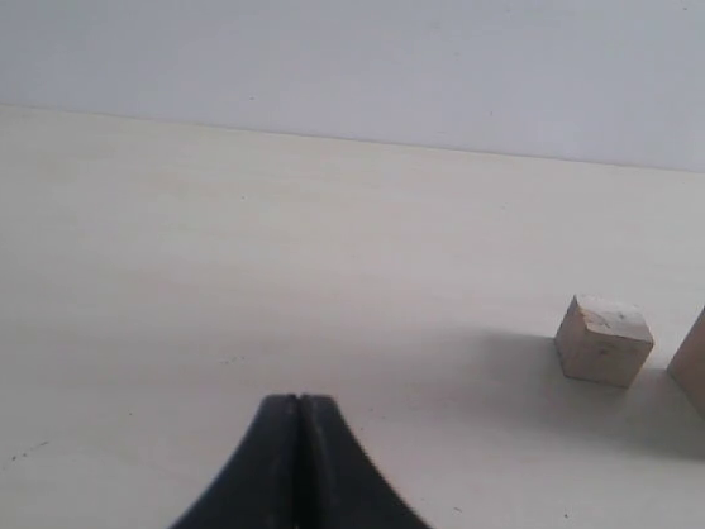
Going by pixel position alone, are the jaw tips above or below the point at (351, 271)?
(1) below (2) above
(1)
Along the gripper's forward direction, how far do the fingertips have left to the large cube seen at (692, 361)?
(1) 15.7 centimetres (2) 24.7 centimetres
(2)
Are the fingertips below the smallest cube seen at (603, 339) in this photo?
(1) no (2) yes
(2)
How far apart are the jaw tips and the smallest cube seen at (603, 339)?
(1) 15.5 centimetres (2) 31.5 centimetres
(2)
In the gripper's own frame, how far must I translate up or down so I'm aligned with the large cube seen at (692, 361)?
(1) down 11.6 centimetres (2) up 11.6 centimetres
(1)
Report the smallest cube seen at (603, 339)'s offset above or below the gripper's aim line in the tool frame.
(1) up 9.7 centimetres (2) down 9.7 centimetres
(2)
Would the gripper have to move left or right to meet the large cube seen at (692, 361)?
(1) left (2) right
(2)
